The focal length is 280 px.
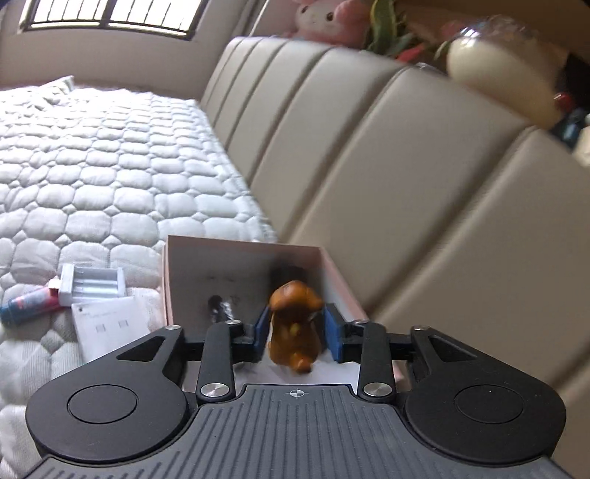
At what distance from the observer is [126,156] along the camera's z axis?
0.47 metres

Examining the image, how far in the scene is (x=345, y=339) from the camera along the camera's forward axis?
0.10 metres

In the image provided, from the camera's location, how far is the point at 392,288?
281 mm

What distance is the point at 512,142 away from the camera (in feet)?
0.61

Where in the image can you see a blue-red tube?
(28,304)

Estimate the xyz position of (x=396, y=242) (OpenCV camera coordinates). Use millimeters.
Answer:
(108, -1, 280)

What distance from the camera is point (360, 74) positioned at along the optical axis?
13.26 inches

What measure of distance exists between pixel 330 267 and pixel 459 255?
161 millimetres

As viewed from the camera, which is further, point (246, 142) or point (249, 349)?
point (246, 142)

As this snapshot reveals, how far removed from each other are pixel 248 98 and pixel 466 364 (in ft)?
2.29

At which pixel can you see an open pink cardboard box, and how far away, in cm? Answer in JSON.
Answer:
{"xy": [243, 254], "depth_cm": 31.1}

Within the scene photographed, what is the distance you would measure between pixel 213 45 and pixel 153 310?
193.4 cm

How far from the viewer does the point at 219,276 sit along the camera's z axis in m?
0.31

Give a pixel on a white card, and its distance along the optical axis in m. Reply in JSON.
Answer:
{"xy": [107, 326], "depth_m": 0.191}

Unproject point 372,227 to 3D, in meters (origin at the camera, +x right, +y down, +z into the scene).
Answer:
(0.089, -0.018, 0.307)

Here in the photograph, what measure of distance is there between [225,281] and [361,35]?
0.89 metres

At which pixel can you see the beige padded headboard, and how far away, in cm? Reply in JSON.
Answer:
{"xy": [369, 165], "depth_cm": 31.7}

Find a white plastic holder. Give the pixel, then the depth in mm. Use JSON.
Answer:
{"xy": [92, 286], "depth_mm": 230}

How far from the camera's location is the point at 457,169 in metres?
0.23

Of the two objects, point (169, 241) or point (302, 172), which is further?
point (302, 172)

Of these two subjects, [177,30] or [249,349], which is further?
[177,30]

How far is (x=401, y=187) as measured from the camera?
27.9 cm
